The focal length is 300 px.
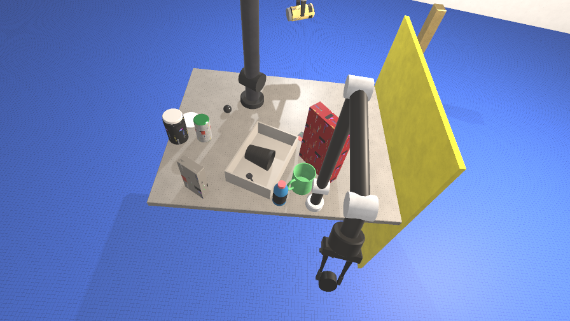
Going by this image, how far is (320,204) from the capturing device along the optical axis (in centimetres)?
117.8

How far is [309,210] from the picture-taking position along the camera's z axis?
1.193 m

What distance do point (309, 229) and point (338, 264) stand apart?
0.257 metres

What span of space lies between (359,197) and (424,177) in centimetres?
58.0

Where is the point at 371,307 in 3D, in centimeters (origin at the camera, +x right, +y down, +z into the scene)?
(45.9, 77.8, 158.3)

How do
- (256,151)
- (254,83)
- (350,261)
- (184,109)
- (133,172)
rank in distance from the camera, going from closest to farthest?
(350,261) → (256,151) → (254,83) → (184,109) → (133,172)

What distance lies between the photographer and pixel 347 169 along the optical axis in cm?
133.3

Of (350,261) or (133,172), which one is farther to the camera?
(133,172)

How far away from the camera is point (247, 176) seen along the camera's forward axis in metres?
1.256

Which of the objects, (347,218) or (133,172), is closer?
(347,218)

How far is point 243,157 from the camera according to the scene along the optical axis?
4.306 ft

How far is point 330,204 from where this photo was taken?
4.014ft

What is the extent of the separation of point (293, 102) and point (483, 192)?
1.530m

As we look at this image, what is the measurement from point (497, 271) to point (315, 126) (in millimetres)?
1516

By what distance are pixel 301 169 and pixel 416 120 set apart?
1.599ft

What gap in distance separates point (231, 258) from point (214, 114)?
0.796 metres

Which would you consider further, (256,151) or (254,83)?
(254,83)

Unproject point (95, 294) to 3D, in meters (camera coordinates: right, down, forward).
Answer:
(-0.949, 0.669, 1.497)

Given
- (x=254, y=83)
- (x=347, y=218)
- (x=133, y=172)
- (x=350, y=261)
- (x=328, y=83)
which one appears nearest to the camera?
(x=347, y=218)

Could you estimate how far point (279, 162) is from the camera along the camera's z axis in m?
1.315

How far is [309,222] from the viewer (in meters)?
1.831

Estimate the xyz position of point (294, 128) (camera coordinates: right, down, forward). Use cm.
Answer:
(4.8, -15.5, 144.4)

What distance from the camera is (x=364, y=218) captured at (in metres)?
0.602
